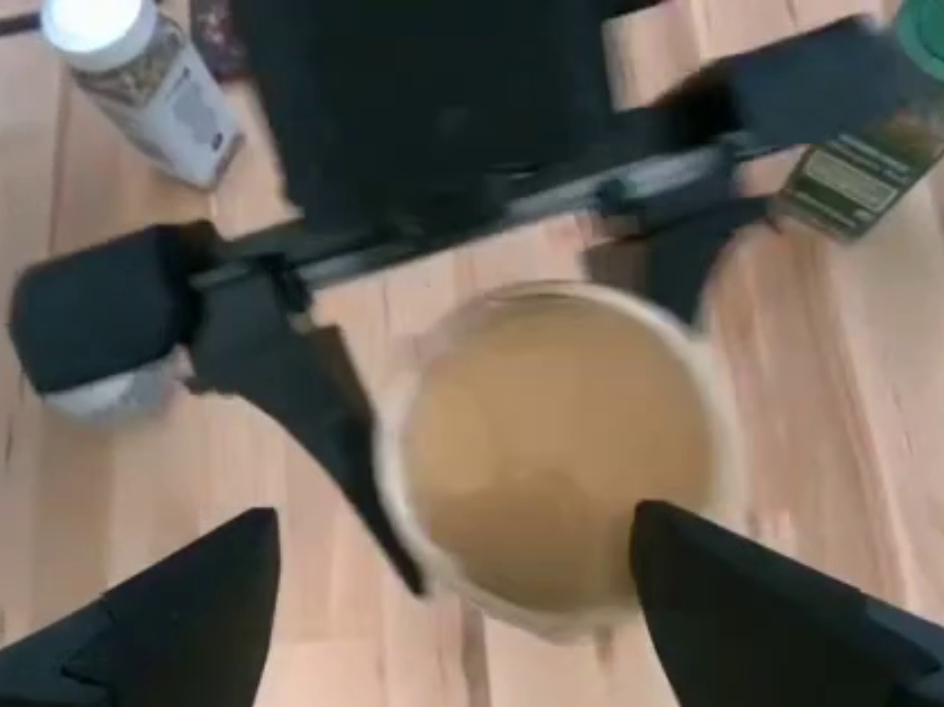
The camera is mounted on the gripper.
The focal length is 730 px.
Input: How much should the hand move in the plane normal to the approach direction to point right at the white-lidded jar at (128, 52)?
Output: The gripper should go 122 mm to the left and 92 mm up.
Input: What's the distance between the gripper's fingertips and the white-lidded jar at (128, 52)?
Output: It measures 277 mm.
